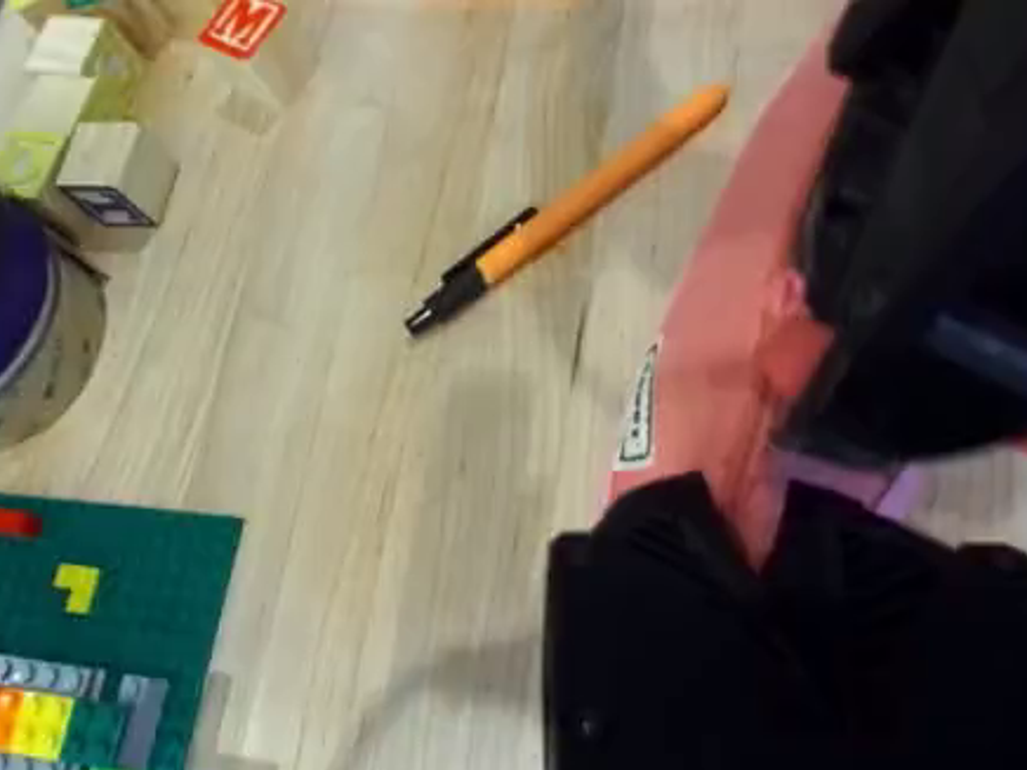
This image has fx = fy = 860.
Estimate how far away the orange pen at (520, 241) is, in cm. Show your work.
Physical span ≈ 14.4 cm
Opposite edges: (406, 324), (728, 90)
Span in the image = √((728 - 406)² + (324 - 90)²) = 398 px
Depth = focal length · physical span / span in the image = 860 · 14.4 / 398 = 31.1 cm
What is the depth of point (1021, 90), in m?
0.096
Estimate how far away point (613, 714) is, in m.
0.101
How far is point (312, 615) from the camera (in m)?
0.286
